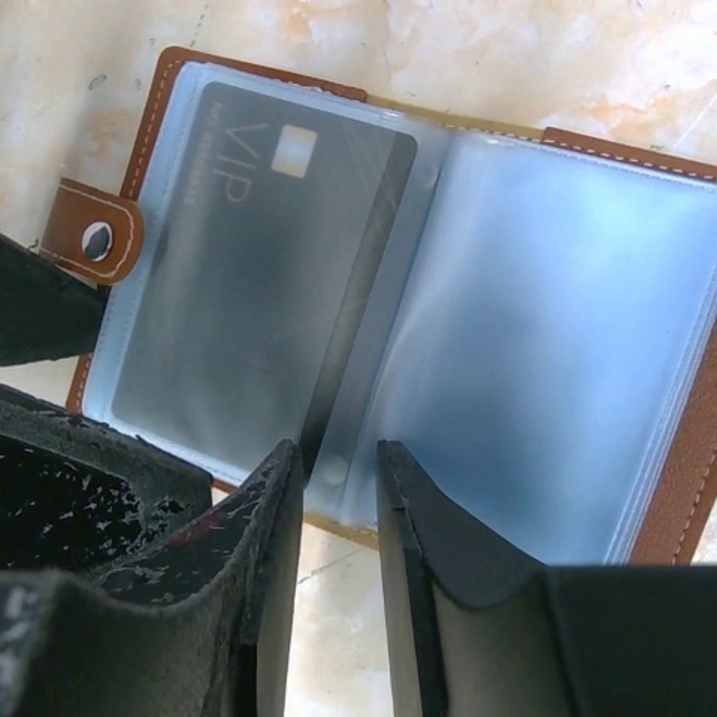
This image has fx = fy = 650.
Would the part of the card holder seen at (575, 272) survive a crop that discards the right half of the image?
no

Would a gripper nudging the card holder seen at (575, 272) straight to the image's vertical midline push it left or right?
left

